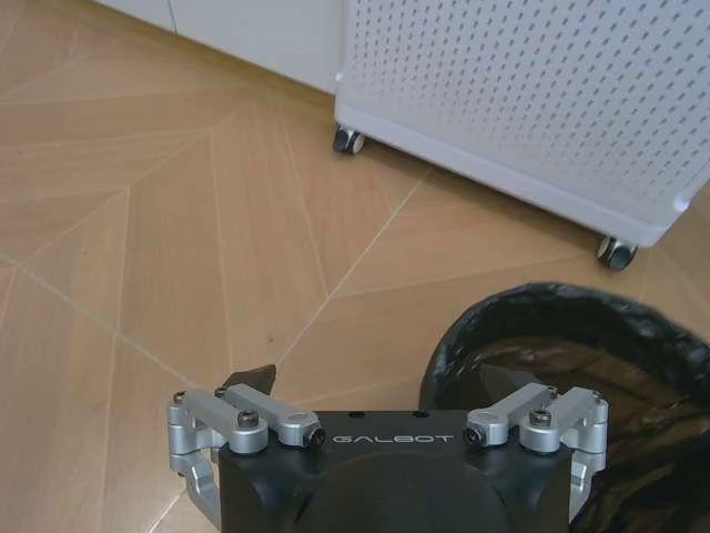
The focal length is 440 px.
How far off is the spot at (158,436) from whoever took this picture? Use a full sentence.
The estimated depth of the spot at (158,436) from the camera is 50.0 cm.
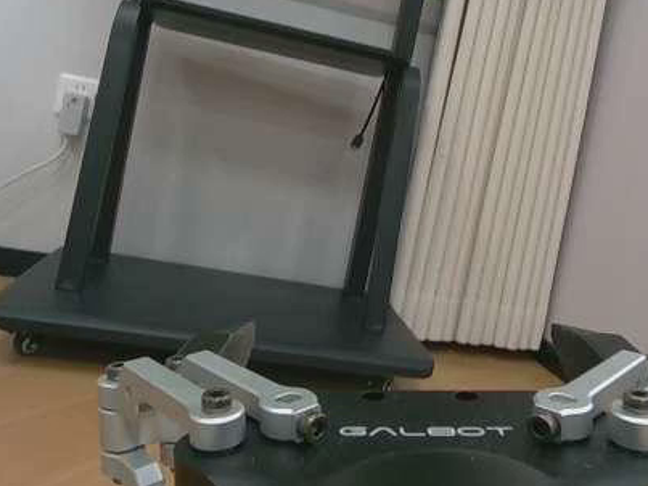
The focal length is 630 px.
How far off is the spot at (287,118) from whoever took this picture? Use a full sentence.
The estimated depth of the spot at (287,118) from the camera is 139.3 cm.
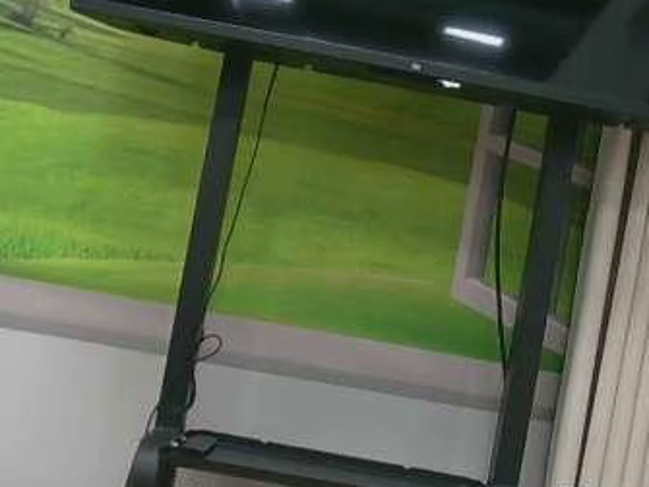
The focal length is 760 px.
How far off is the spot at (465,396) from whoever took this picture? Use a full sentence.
The estimated depth of the spot at (465,396) from the camera is 127.0 cm.
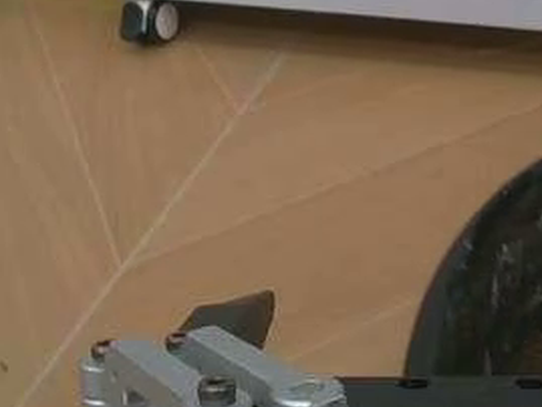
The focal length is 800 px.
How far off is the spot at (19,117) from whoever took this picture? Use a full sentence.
The estimated depth of the spot at (19,117) from the camera is 80.1 cm.
